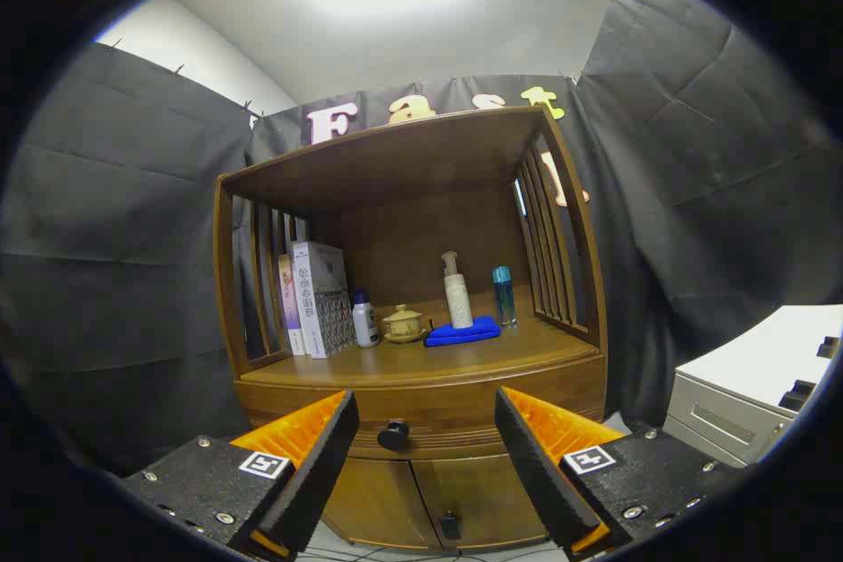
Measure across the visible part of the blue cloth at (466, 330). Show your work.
Physical span ≈ 13.5 cm
Edges: (424, 339), (497, 325)
Span in the image = √((497 − 424)² + (339 − 325)²) = 74 px
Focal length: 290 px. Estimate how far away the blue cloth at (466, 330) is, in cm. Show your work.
Distance from the camera = focal length × physical span ÷ span in the image = 290 × 13.5 ÷ 74 = 52.9 cm
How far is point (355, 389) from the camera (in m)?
0.34
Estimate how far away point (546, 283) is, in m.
0.52
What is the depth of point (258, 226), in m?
0.50
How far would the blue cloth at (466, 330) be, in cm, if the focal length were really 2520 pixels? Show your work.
Distance from the camera = focal length × physical span ÷ span in the image = 2520 × 13.5 ÷ 74 = 459.7 cm
